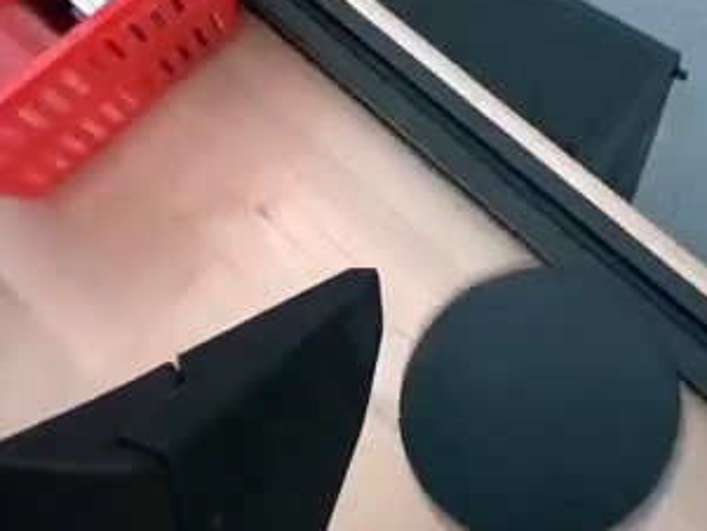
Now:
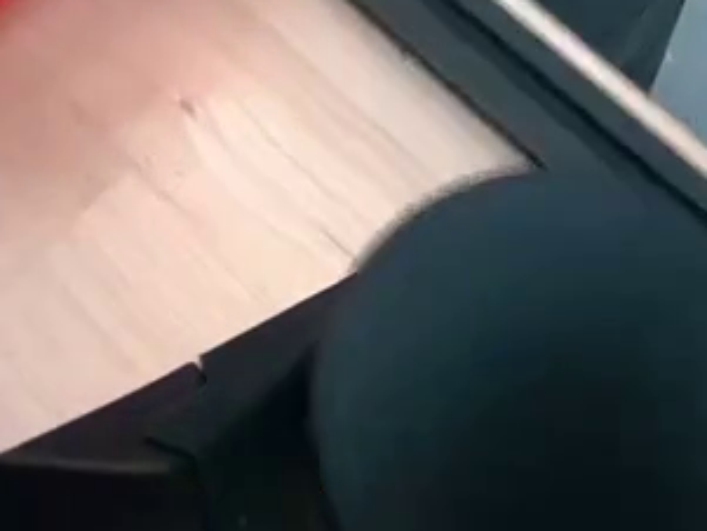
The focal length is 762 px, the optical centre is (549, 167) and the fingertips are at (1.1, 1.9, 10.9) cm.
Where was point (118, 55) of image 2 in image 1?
[206, 170]
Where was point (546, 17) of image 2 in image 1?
[538, 143]
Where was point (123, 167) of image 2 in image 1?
[212, 259]
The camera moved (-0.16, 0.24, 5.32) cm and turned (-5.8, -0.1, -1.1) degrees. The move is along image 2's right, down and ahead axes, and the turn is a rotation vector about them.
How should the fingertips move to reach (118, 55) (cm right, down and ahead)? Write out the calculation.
Same point in image 1: (206, 170)
Lens distortion: small
With the camera's turn undone = (206, 170) rotated by (5.8, 0.1, 1.1) degrees = (207, 86)
Disparity in x = 207 - 118 = 89 px
Pixels from centre = 207 - 549 = -342 px
Depth = (focal length * move right - pixels from centre * move ahead) / disparity = (762 * (-0.16) - (-342) * 5.32) / 89 = (-121.92 - (-1819.44)) / 89 = 1697.52 / 89 = 19.1 cm
Right of the camera = (x - centre x) * depth / focal length = (118 - 549) * 19.1 / 762 = -10.8 cm
Down from the camera = (y - centre y) * depth / focal length = (55 - 167) * 19.1 / 762 = -2.8 cm
From the fingertips = (right, down, depth) - fingertips = (-10.8, -2.8, 19.1) - (1.1, 1.9, 10.9) = (-11.9, -4.7, 8.2) cm
Between the fingers? no
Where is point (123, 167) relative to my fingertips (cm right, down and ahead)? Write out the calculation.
Same point in image 1: (212, 259)
Lens distortion: small
With the camera's turn undone = (212, 259) rotated by (5.8, 0.1, 1.1) degrees = (215, 175)
Disparity in x = 215 - 123 = 92 px
Pixels from centre = 215 - 549 = -334 px
Depth = (focal length * move right - pixels from centre * move ahead) / disparity = (762 * (-0.16) - (-334) * 5.32) / 92 = (-121.92 - (-1776.88)) / 92 = 1654.96 / 92 = 18.0 cm
Right of the camera = (x - centre x) * depth / focal length = (123 - 549) * 18.0 / 762 = -10.1 cm
Down from the camera = (y - centre y) * depth / focal length = (167 - 167) * 18.0 / 762 = 0.0 cm
From the fingertips = (right, down, depth) - fingertips = (-10.1, 0.0, 18.0) - (1.1, 1.9, 10.9) = (-11.2, -1.9, 7.1) cm
Between the fingers? no
